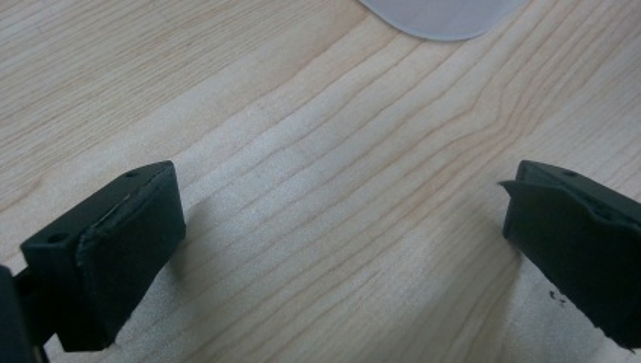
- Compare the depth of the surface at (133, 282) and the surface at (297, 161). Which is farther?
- The surface at (297, 161)
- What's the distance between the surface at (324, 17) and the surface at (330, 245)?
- Roughly 8.9 centimetres
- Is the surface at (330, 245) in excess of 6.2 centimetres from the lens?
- Yes
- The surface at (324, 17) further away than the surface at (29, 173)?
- Yes
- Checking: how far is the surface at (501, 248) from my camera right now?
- Roughly 9.6 centimetres
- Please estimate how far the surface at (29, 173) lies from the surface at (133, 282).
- Roughly 7.0 centimetres
